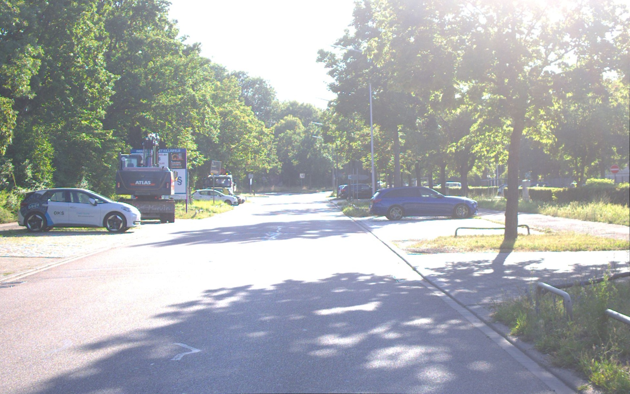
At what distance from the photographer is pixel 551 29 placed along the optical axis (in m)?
24.5

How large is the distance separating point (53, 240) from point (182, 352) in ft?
78.3

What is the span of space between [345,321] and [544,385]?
4.31 meters

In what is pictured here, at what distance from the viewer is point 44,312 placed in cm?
1441

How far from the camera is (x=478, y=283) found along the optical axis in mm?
17721

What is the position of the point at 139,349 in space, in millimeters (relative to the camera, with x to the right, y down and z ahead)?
(-1608, 1443, 10436)

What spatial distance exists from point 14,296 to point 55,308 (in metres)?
2.35

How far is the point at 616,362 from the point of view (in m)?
8.80

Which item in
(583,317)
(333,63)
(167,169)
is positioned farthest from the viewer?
(333,63)

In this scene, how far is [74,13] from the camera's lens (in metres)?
57.5

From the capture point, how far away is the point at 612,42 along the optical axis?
2457cm

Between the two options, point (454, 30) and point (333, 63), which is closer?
point (454, 30)

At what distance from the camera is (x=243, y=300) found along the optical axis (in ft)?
49.8

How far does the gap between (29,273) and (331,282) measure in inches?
272

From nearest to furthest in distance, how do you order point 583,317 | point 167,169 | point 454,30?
point 583,317
point 454,30
point 167,169

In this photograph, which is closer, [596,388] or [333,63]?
[596,388]

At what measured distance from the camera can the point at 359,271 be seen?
20525mm

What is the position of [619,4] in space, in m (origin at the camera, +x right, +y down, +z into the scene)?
(6.78, -4.13, 24.86)

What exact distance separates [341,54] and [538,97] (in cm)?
3677

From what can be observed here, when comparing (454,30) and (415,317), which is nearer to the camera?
(415,317)

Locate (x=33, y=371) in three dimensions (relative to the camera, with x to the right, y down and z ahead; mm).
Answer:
(-2320, 1472, 9353)

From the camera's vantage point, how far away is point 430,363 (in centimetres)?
966

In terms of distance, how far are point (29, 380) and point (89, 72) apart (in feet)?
171
